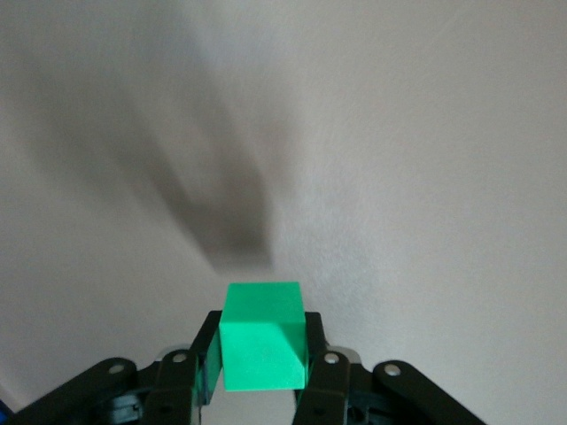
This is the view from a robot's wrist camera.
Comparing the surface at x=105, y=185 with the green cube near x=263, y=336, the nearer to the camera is the green cube near x=263, y=336.
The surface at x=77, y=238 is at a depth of 19.0 centimetres.
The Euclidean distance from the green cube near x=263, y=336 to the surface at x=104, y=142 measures 12.3 centimetres.
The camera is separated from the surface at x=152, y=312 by 21.3 centimetres.
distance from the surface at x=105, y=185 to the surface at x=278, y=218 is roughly 9.4 centimetres
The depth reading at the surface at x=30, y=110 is 16.4 centimetres.
